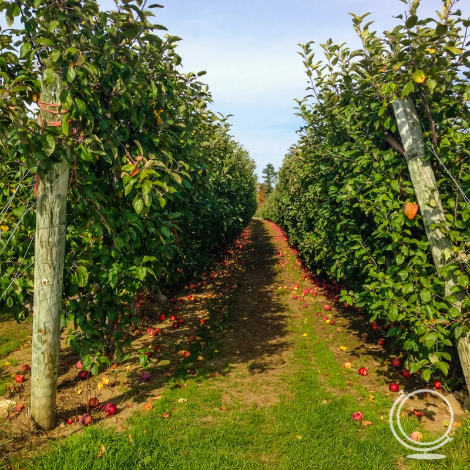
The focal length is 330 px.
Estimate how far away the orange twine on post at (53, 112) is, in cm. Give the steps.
Edge pixels: (40, 112), (66, 112)
Real size ≈ 21.1 cm
Size in the image = 66 - 40 = 26 px
Distance from the camera = focal length · real size / size in the image = 330 · 21.1 / 26 = 267.8 cm
